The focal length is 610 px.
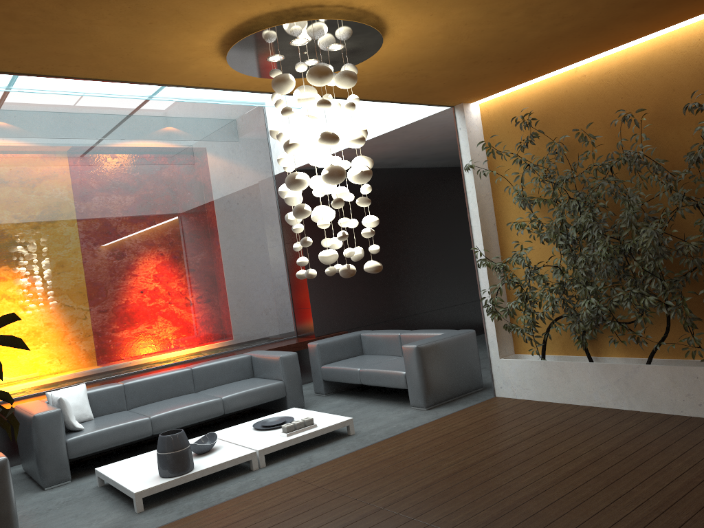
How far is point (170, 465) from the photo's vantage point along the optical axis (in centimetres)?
459

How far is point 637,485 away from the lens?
11.9ft

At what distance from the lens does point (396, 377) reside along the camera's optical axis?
6.35m

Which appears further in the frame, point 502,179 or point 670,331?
point 502,179

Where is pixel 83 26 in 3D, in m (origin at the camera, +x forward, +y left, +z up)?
(3.24, 1.43, 1.26)

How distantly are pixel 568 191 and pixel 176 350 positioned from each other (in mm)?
5131

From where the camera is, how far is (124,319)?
7482 mm

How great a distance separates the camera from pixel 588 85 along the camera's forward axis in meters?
5.34

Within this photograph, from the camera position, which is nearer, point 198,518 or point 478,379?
point 198,518

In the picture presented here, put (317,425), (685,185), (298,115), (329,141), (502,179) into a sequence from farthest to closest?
1. (298,115)
2. (502,179)
3. (317,425)
4. (685,185)
5. (329,141)

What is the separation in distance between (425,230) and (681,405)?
5.81 metres

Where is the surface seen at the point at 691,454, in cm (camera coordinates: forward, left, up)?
(396, -220, -124)

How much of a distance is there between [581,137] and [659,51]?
0.86 metres

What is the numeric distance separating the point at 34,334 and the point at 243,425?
2.79 meters

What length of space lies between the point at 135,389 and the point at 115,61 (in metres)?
3.78

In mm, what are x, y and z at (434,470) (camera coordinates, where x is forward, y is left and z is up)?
(4341, -590, -1471)

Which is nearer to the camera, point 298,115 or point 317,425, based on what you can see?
point 317,425

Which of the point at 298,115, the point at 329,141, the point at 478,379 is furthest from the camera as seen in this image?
the point at 298,115

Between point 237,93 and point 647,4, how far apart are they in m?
4.97

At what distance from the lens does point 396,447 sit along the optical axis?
5.00m

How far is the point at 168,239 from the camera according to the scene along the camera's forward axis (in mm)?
7915

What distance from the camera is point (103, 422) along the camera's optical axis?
5.81 m

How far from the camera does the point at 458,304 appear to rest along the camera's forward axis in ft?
34.5
